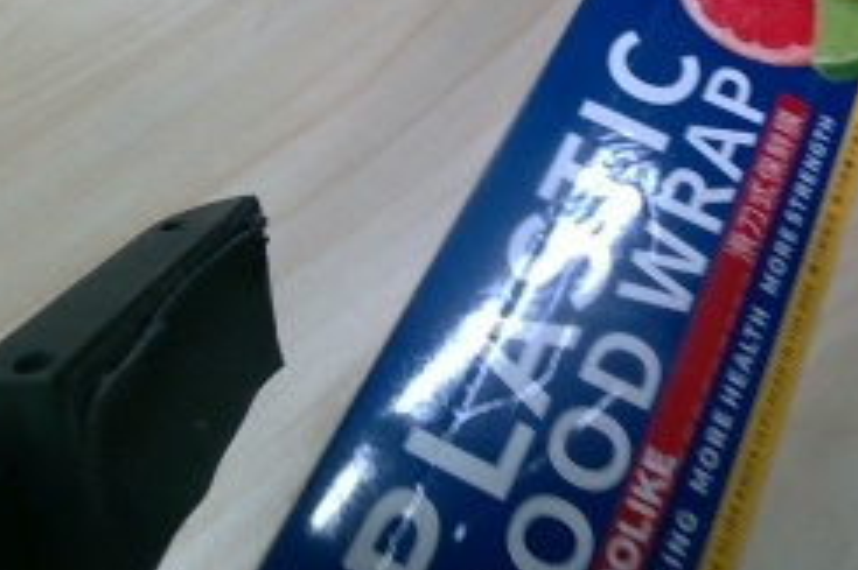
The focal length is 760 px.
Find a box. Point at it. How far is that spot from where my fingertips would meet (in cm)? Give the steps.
Where the fingertips would meet: pixel (601, 229), depth ~ 11.4 cm
Box: pixel (544, 466), depth ~ 9.1 cm
Ahead = object depth - fingertip depth = 9.1 - 11.4 = -2.3 cm
Right of the fingertips ~ -0.9 cm
Down from the fingertips ~ 2.7 cm
Total distance = sqrt(ahead**2 + right**2 + down**2) = sqrt((-2.3)**2 + (-0.9)**2 + 2.7**2) = 3.7 cm
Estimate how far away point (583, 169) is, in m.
0.107
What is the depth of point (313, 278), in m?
0.150
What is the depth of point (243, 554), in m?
0.129
